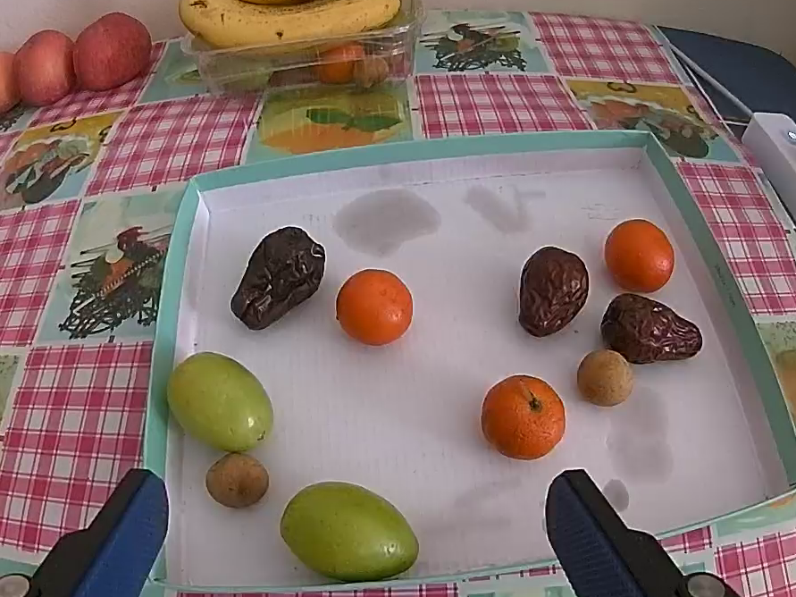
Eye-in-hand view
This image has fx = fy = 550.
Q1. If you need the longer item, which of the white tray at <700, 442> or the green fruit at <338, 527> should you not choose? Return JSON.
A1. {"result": "the green fruit"}

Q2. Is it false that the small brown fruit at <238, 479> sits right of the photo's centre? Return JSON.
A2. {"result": "yes"}

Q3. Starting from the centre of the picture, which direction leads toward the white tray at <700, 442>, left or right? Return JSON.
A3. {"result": "right"}

